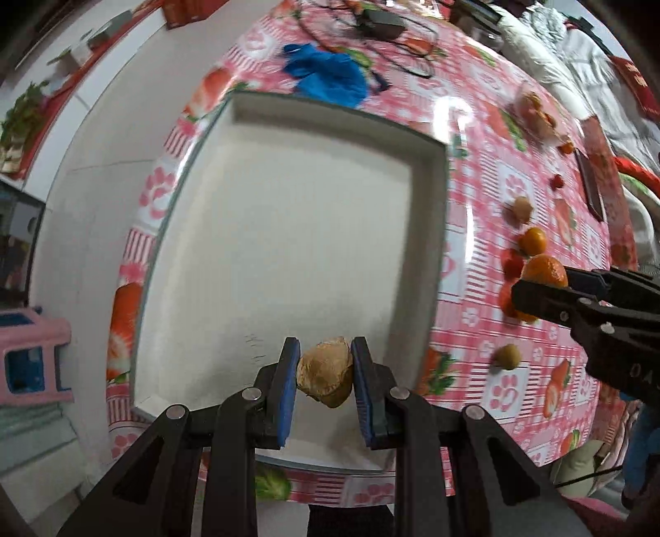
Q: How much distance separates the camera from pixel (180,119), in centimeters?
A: Its depth is about 16.8 cm.
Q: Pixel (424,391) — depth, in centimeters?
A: Around 19.6 cm.
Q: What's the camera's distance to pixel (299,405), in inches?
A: Approximately 7.2 in.
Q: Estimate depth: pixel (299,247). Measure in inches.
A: 7.7 in from the camera.
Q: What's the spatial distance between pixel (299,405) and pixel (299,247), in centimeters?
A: Straight line: 12.5 cm.
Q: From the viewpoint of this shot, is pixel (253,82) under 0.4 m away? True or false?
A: True.
